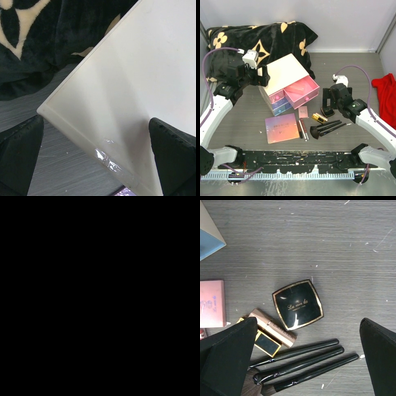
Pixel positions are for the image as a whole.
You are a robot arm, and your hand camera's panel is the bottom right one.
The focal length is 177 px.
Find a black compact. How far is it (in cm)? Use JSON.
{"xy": [298, 304], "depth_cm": 26.1}
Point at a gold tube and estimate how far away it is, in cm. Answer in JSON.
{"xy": [272, 327], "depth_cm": 26.5}
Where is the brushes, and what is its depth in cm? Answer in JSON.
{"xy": [303, 361], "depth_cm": 27.5}
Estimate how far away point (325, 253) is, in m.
0.28
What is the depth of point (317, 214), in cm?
27.7
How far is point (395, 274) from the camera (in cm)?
27.9
